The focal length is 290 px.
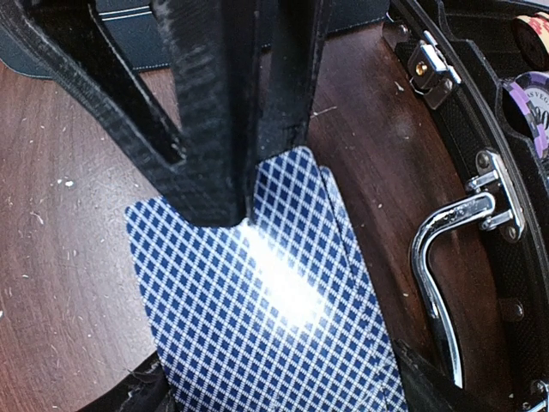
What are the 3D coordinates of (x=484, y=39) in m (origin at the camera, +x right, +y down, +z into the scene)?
(0.117, -0.093, 0.118)

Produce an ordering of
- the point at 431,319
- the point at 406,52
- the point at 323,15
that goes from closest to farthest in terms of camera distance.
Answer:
the point at 323,15
the point at 431,319
the point at 406,52

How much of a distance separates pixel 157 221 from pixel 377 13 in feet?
0.501

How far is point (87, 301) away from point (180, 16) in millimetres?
115

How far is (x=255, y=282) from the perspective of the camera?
7.4 cm

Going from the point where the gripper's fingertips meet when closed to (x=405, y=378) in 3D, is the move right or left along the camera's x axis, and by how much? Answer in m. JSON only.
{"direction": "right", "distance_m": 0.038}

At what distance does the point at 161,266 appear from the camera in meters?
0.074

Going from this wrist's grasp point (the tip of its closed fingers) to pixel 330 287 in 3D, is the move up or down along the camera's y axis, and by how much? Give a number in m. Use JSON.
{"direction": "up", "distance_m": 0.032}

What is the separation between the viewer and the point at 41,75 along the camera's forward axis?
0.410ft

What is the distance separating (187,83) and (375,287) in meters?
0.093

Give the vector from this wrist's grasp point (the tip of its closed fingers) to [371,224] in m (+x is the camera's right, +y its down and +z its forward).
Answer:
(0.034, -0.047, 0.015)

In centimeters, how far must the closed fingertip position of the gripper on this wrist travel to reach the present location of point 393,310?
4.5

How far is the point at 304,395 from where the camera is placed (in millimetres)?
70

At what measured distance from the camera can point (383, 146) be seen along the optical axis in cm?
11.5

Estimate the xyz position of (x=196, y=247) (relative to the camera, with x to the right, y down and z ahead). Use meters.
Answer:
(-0.022, 0.012, 0.075)

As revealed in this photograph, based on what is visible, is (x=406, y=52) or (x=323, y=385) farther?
(x=406, y=52)

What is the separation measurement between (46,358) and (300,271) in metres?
0.125

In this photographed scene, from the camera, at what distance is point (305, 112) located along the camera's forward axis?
0.074m

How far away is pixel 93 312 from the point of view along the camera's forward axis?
98 millimetres

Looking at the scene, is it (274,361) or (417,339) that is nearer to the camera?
(274,361)

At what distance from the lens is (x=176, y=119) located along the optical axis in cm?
11.8

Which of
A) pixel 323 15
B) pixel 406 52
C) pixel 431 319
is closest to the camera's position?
pixel 323 15

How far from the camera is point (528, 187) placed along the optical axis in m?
0.076

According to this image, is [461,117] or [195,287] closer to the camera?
[195,287]

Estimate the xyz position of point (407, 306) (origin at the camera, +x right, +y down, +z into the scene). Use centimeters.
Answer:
(4.9, 3.9, 9.9)

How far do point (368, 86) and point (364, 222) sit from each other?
63 millimetres
